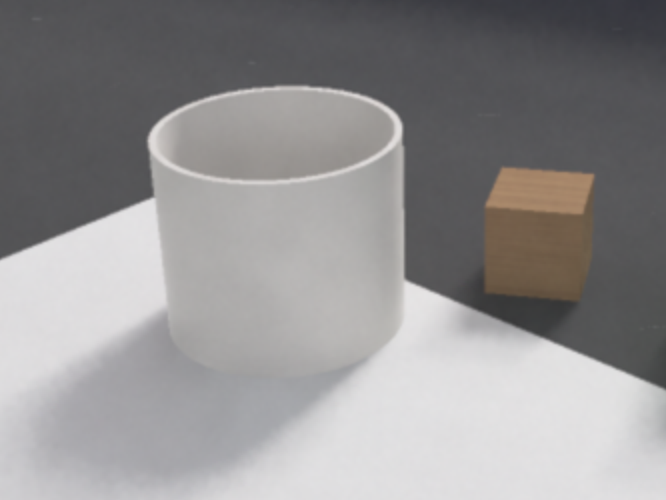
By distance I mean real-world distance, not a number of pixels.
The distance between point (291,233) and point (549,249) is 121 mm.
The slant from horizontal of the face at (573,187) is 0°.
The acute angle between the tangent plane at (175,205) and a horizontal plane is 89°.
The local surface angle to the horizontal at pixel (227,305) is 89°.
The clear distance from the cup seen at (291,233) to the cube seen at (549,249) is 35 mm.
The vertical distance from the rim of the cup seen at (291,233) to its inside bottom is 78 mm.
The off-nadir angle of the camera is 63°.
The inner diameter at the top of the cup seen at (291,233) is 92 mm.
